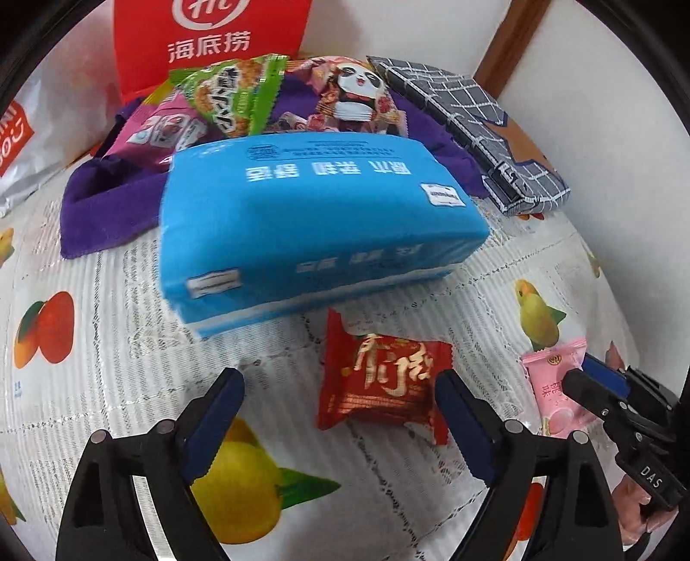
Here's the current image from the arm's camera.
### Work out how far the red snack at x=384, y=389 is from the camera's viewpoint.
Approximately 106 millimeters.

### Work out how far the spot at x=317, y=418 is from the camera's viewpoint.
Approximately 114 millimeters.

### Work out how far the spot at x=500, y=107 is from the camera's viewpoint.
Approximately 339 millimeters.

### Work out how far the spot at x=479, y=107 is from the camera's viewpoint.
Approximately 327 millimeters.

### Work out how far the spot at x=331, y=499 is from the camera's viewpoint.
Approximately 94 millimeters.

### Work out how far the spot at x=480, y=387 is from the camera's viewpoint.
Approximately 135 millimeters.

